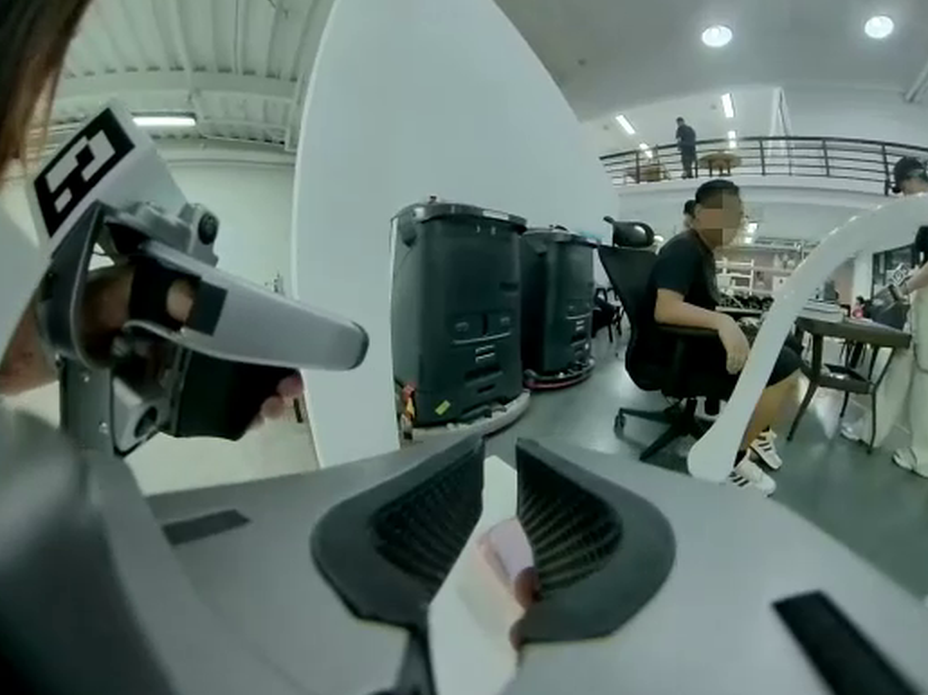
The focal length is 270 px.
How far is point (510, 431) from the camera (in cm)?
124.7
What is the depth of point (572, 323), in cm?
172.5
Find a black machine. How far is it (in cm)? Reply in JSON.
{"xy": [456, 254], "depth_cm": 103.8}
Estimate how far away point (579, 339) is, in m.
1.802
